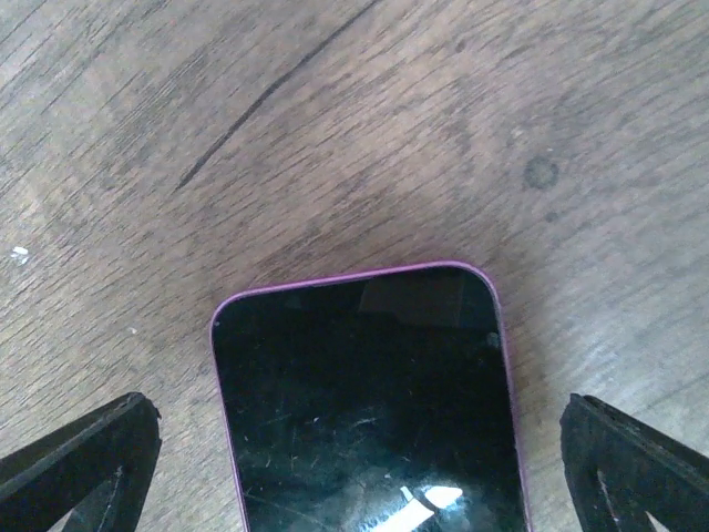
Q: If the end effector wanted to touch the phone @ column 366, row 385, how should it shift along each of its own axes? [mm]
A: You'd move 2 mm right, 1 mm up and 11 mm forward.
